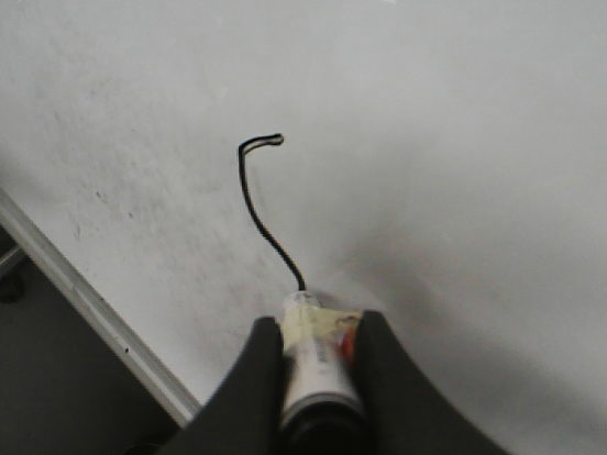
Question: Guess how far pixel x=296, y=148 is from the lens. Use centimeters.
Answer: The depth is 20 centimeters.

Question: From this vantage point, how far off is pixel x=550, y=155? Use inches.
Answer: The depth is 6 inches.

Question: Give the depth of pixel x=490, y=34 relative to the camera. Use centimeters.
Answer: Looks like 16 centimeters.

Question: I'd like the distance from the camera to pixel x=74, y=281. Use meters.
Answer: About 0.31 meters from the camera.

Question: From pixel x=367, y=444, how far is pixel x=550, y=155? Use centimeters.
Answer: approx 12 centimeters

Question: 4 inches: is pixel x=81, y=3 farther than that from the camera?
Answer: Yes

